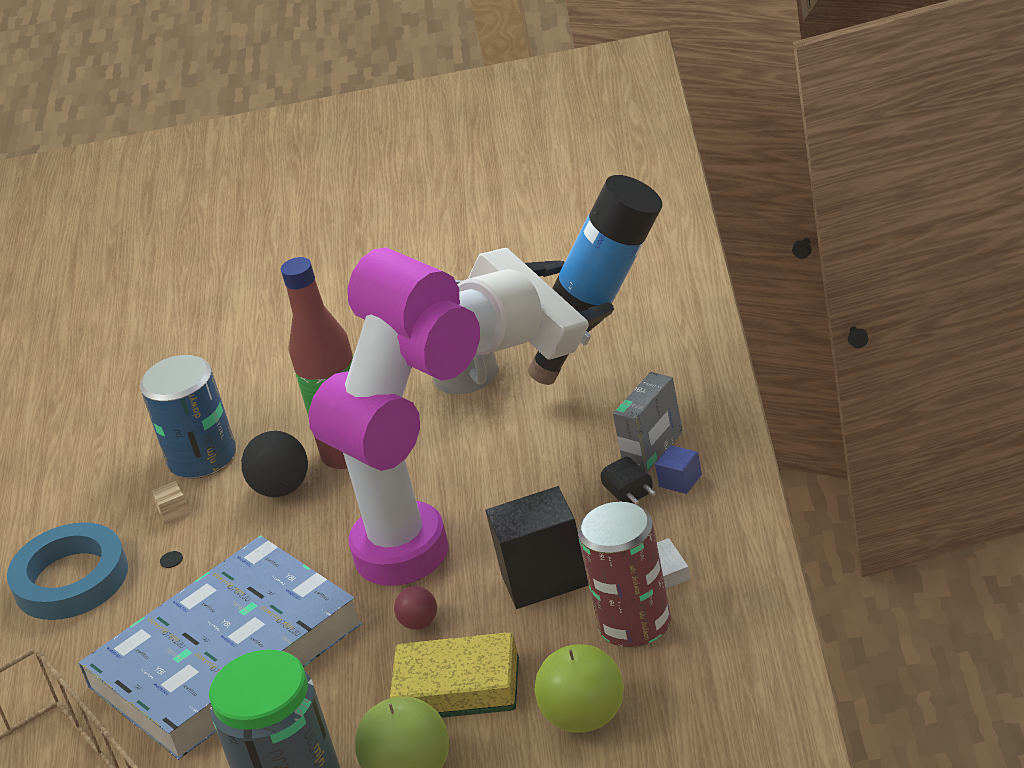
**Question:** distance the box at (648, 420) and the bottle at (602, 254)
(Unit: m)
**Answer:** About 0.17 m.

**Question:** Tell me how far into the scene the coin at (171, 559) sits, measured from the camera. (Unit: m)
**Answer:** About 2.28 m.

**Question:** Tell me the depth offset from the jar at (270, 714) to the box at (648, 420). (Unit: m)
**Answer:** About 0.37 m.

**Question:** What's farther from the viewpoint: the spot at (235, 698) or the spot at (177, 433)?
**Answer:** The spot at (177, 433).

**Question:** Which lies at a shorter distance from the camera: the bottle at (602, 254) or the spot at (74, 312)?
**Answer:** The bottle at (602, 254).

